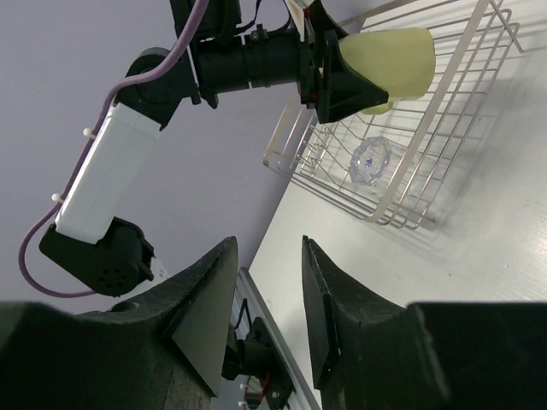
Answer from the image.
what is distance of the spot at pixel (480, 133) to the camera 422 mm.
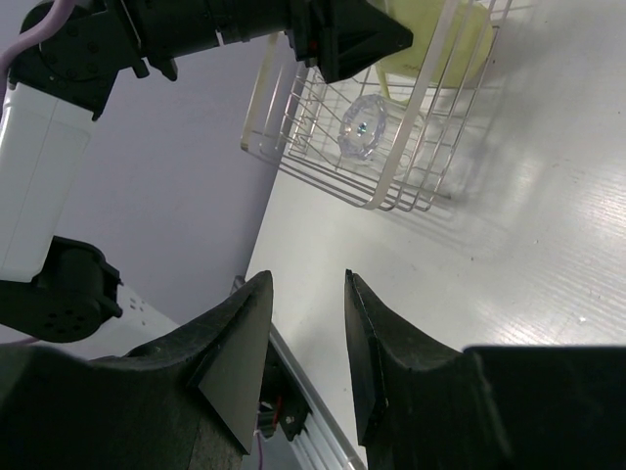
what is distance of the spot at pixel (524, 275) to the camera 331 mm.
